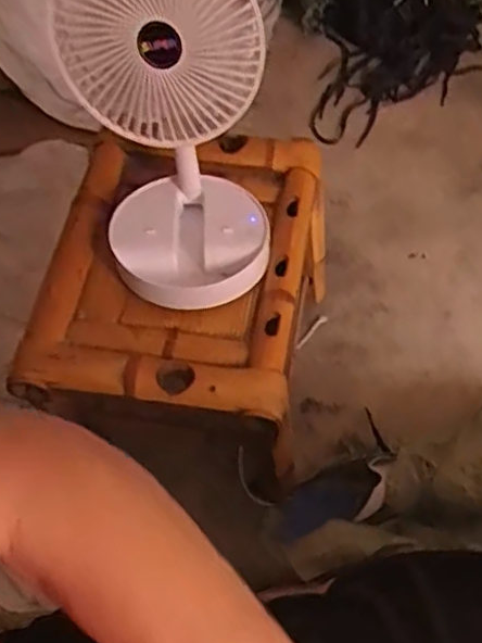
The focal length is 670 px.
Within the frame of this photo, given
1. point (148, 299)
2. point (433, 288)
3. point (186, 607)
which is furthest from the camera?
point (433, 288)

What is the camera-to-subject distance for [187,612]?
0.885 feet

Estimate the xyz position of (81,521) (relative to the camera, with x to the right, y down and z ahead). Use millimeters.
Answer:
(-64, 82, 273)

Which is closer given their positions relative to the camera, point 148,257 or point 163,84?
point 163,84

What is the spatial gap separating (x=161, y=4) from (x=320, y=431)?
53.4 cm

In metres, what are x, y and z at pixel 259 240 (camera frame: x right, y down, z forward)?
(0.023, -0.082, 0.743)

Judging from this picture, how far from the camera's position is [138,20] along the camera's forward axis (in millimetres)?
568

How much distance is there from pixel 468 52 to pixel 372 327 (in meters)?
0.671

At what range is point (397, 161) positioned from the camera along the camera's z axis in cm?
120.5

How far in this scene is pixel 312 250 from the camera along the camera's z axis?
3.018 ft

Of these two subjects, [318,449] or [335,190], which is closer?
[318,449]

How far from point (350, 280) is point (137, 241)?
1.367 feet

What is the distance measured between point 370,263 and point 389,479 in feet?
1.403

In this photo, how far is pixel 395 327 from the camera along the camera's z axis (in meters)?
1.008

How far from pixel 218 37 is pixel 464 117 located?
81.8cm

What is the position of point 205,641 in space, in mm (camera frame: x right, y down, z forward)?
(-15, 131, 263)

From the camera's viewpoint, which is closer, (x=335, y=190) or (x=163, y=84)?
(x=163, y=84)

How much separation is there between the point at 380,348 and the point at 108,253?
0.428 m

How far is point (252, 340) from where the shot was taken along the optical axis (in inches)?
27.21

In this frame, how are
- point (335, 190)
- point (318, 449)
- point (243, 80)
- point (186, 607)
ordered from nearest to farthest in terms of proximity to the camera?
point (186, 607)
point (243, 80)
point (318, 449)
point (335, 190)

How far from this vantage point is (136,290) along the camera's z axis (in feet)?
2.397

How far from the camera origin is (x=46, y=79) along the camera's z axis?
1346mm

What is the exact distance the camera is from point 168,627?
0.269 meters
